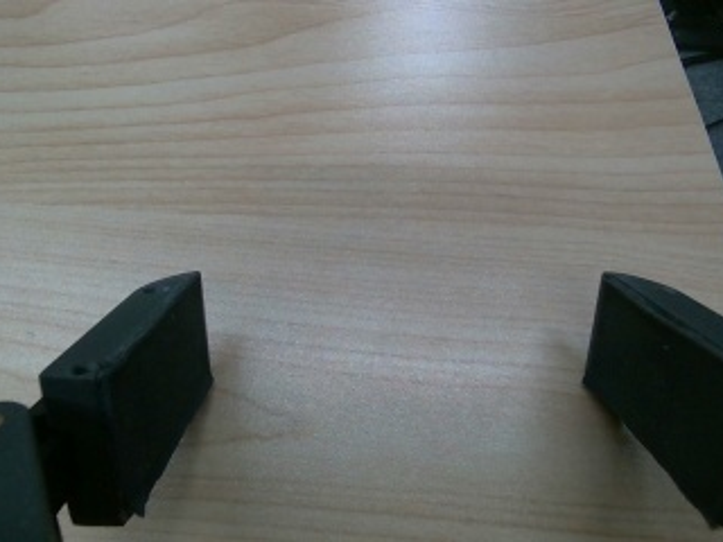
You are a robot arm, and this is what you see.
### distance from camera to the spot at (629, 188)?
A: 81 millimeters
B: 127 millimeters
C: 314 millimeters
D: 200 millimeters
B

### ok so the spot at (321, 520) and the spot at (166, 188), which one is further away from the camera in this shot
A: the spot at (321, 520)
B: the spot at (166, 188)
B

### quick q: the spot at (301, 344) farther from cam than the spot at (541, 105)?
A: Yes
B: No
B

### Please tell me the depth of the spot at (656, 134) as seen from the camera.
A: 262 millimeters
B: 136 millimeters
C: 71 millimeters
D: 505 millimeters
B

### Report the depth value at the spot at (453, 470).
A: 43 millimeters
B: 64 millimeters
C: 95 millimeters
C

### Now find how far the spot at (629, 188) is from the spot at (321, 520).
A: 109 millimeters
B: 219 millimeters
A

